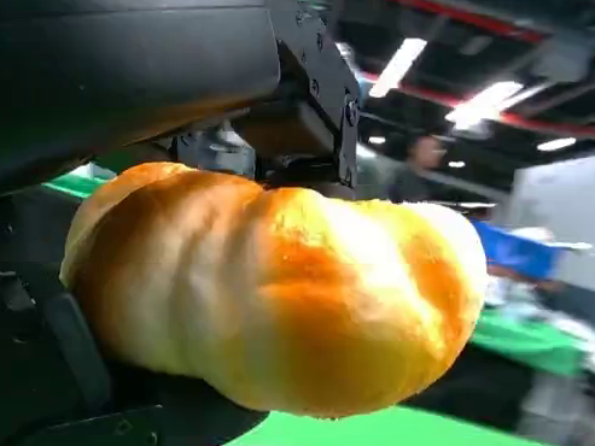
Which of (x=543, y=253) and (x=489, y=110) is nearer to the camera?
(x=543, y=253)

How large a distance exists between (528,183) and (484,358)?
97.5 centimetres

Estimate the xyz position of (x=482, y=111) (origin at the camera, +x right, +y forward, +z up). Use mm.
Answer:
(2011, 5212, 1223)

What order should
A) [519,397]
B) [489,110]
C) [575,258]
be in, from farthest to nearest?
[489,110]
[575,258]
[519,397]

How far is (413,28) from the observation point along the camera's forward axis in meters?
4.084

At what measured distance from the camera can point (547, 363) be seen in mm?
929

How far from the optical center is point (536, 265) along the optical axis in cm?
101.1

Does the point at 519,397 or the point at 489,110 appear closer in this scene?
the point at 519,397

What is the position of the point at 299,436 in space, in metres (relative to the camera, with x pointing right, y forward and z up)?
(0.002, 0.383, -0.174)

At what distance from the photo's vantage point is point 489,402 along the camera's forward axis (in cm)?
87.9

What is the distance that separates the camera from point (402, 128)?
17.787 feet

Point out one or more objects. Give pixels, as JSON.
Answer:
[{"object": "bread", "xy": [283, 294]}]

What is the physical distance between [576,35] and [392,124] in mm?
2149

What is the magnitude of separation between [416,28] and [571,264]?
328.8cm

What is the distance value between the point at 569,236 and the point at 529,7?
2.793m

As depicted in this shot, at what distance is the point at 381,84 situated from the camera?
525.6 cm

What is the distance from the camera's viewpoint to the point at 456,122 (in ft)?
17.334

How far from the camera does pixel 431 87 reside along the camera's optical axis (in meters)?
5.187
